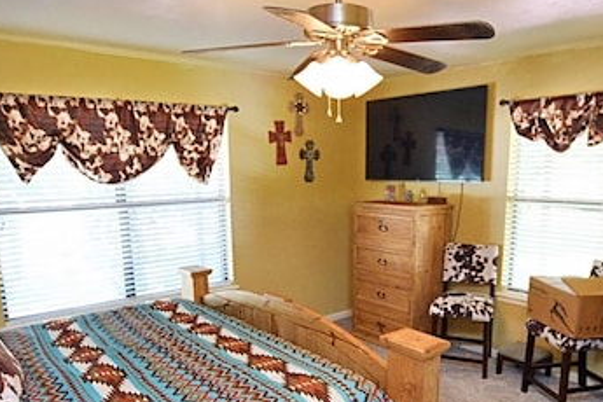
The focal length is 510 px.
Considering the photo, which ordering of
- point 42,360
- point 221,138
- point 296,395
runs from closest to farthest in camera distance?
point 296,395, point 42,360, point 221,138

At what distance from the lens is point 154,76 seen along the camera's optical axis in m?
3.72

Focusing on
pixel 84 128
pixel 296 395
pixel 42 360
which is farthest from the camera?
pixel 84 128

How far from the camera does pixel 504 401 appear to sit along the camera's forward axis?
3.05 m

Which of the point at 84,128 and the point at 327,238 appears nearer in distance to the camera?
the point at 84,128

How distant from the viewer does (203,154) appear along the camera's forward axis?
12.7ft

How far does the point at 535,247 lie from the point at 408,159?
4.10 feet

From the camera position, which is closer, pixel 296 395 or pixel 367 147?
pixel 296 395

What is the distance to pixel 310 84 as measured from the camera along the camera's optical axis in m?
2.24

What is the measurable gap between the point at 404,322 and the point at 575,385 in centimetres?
128

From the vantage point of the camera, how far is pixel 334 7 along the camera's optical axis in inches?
72.4

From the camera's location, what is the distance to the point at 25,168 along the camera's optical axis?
127 inches

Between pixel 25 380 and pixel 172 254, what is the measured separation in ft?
6.54

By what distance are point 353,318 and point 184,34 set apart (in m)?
2.62

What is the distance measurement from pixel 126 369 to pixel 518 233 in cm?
293

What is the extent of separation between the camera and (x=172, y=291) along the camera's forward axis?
3.91 metres

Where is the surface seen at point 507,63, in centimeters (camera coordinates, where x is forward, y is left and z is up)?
(370, -148, 96)

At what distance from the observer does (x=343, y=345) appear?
2.10m

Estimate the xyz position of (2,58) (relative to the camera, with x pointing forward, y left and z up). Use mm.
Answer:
(3217, 1709, 794)

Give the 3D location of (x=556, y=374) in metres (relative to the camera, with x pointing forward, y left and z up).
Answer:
(3.39, -1.82, -1.24)

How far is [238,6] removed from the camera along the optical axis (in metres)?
2.55

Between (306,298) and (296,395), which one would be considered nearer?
(296,395)

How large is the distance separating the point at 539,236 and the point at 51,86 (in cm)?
339
